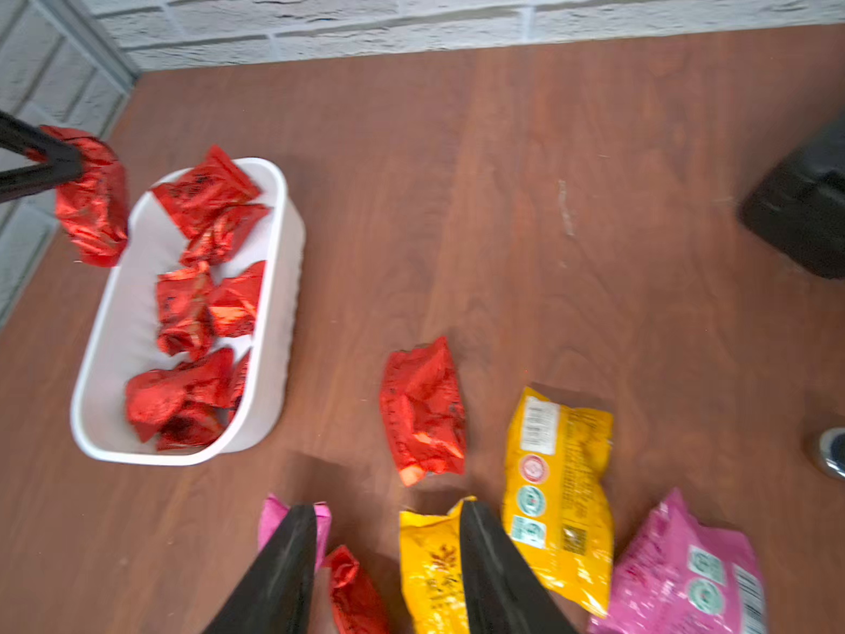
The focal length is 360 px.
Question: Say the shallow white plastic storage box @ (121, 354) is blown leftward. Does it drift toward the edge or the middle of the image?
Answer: The edge.

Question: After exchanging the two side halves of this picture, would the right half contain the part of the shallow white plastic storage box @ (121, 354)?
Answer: Yes.

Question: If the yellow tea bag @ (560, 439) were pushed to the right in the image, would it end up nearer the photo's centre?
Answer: No.

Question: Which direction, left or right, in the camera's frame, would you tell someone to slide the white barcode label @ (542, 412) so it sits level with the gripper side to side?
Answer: Left.

